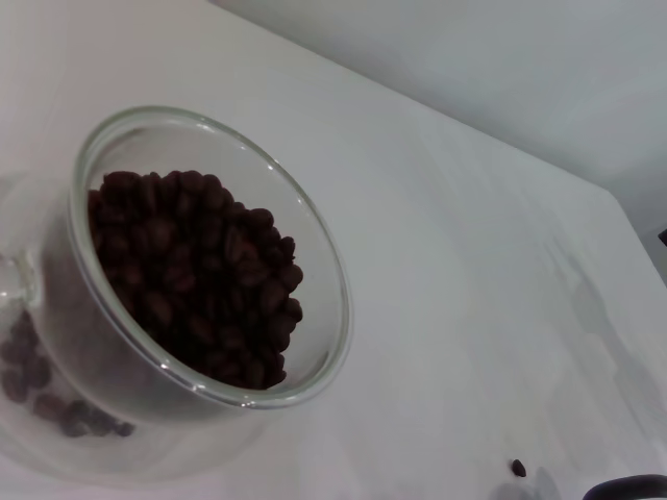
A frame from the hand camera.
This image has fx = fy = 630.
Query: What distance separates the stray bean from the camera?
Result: 348 millimetres, roughly.
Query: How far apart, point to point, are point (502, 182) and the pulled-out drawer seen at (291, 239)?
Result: The camera can't see the pulled-out drawer from here.
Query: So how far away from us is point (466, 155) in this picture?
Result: Around 554 millimetres.
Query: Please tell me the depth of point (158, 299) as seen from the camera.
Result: 163 millimetres.
